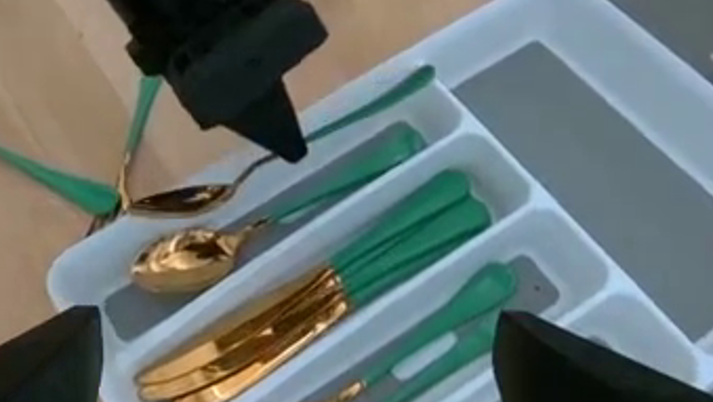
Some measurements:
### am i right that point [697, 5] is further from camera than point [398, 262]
yep

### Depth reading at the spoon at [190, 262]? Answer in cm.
37.9 centimeters

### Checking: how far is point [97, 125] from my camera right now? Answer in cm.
45.6 centimeters

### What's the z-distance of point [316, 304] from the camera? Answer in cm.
39.7 centimeters

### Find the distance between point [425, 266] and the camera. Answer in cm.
41.7 centimeters

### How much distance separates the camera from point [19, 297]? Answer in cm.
39.5 centimeters

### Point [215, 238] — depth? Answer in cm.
39.8 centimeters

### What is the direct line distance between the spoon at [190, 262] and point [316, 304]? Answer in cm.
7.7 centimeters

